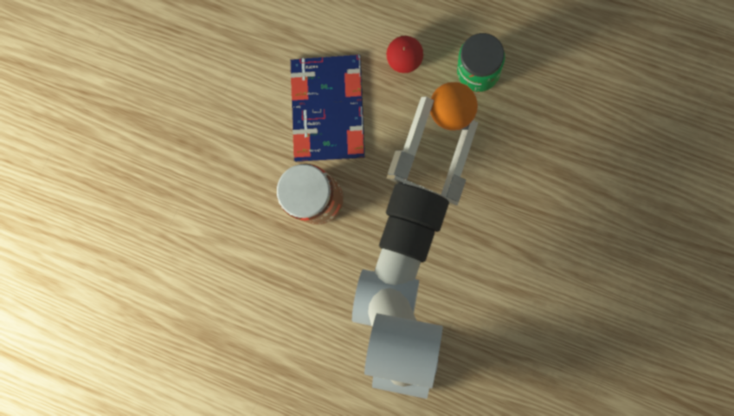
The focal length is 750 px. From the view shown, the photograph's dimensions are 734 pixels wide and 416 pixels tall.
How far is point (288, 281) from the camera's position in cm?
128.6

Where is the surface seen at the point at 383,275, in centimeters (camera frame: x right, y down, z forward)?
(2.3, 9.6, 107.3)

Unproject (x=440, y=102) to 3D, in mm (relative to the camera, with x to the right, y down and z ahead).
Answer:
(106, -152, 1087)

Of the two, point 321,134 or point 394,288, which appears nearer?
point 394,288

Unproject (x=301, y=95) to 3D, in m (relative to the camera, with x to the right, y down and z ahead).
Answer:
(-0.113, -0.193, 1.297)

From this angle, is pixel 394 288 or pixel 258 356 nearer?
pixel 394 288

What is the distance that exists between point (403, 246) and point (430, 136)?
0.285m

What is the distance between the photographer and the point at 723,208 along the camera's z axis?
1.228m

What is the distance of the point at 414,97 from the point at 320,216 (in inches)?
11.10

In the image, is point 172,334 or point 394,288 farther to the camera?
point 172,334

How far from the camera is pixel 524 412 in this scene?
1233mm

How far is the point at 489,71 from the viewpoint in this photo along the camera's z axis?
117.0 cm

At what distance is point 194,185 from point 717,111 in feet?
2.924

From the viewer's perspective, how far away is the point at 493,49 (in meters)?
1.172

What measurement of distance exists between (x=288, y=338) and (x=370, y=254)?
19.9 centimetres

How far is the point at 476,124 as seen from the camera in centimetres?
113.5

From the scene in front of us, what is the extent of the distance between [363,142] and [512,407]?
1.657ft

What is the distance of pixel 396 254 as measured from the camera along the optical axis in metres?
1.071

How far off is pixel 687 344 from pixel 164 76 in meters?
0.995

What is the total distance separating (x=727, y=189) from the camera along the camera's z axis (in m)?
1.230

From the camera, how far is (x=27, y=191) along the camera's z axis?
4.403 ft
